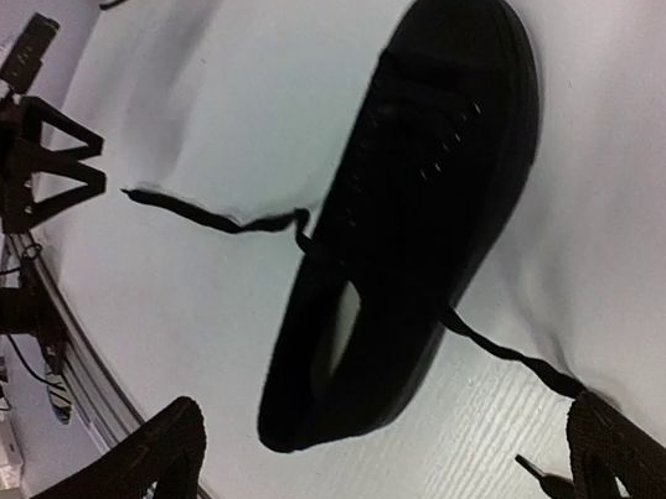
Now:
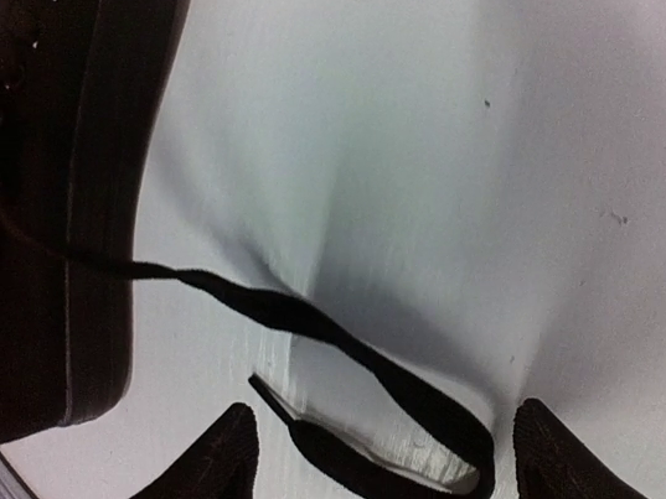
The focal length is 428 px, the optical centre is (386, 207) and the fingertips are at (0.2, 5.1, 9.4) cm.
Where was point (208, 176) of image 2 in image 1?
[536, 290]
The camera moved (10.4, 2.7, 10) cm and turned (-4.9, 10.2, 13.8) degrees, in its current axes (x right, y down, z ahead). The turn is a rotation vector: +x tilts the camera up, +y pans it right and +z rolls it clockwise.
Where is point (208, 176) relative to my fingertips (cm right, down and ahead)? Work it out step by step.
Same point in image 1: (536, 290)
Lens distortion: too large to triangulate
Estimated depth ~ 12.1 cm
Right of the camera ~ -5.3 cm
Down from the camera ~ -0.9 cm
Offset = (right, down, depth) - fingertips = (-5.3, -0.9, 12.1) - (0.2, 5.1, 9.4) = (-5.5, -6.0, 2.7) cm
If I closed now, would that point be between the fingertips? no
